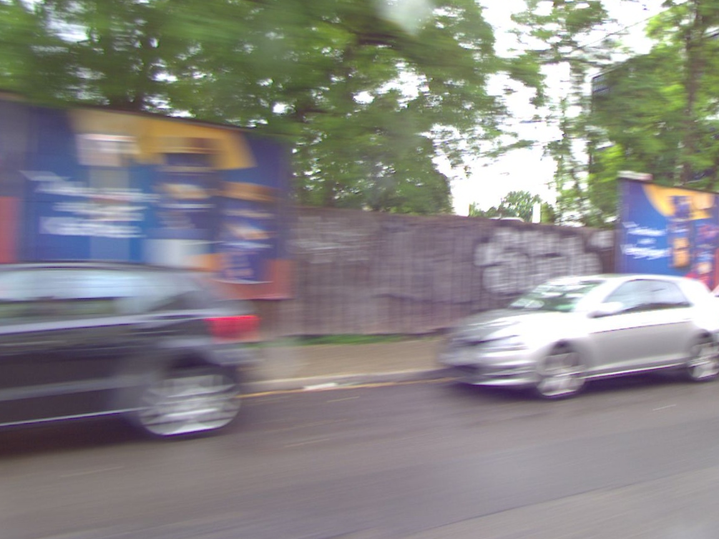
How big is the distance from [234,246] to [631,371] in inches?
245

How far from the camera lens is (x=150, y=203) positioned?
31.2 ft

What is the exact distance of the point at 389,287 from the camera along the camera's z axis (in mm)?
10980

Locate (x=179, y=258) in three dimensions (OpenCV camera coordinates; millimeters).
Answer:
(-2062, -124, 7623)

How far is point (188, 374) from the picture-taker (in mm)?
5409

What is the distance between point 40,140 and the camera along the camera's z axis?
8956 mm

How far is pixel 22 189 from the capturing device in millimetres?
8909

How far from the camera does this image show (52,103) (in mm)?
8860

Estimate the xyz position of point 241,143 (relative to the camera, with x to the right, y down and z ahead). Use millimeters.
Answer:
(-1779, -1880, 9917)

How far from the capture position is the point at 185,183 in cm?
962

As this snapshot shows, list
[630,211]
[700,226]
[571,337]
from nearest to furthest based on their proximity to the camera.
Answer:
1. [571,337]
2. [630,211]
3. [700,226]

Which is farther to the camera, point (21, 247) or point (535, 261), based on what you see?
point (535, 261)

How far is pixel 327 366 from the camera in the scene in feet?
26.5

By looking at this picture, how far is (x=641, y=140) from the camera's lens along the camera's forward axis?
42.1ft

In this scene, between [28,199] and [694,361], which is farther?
[28,199]

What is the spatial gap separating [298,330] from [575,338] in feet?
16.5

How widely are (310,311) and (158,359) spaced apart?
17.3 feet

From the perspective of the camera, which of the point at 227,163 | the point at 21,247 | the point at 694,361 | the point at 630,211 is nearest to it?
the point at 694,361

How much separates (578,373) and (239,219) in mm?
5644

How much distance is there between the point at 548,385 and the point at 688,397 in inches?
62.9

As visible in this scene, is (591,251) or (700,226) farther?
(700,226)

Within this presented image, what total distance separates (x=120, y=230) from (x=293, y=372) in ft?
11.4

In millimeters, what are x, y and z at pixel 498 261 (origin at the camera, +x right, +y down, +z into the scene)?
(2733, -145, 11842)
